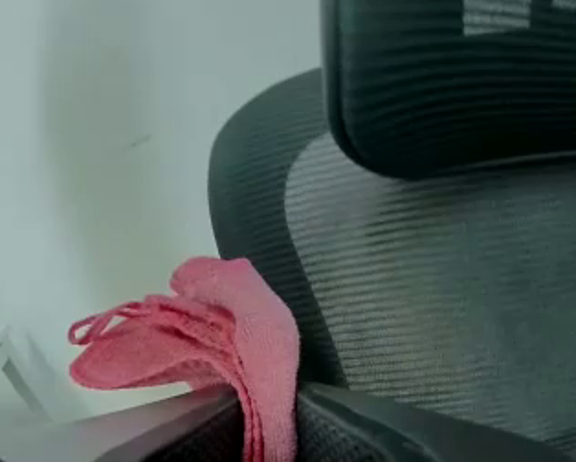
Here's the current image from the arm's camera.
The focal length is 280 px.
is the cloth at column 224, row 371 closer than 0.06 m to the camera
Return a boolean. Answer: false
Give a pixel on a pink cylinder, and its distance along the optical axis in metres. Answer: not in the image
